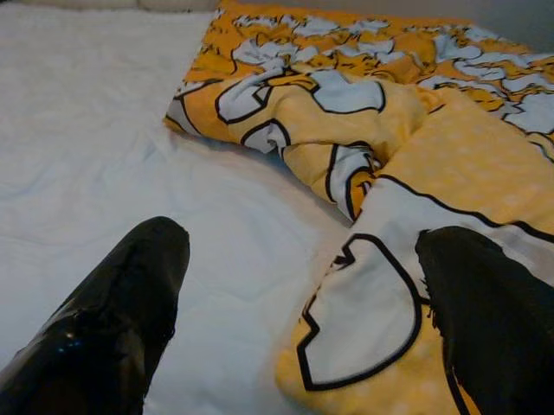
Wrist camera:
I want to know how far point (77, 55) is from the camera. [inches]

29.1 inches

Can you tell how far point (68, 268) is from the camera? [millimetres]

310 millimetres

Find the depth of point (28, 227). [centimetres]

34.3 centimetres

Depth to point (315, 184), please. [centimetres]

36.2 centimetres

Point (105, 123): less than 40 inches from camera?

Yes

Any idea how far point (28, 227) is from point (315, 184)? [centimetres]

28.6 centimetres

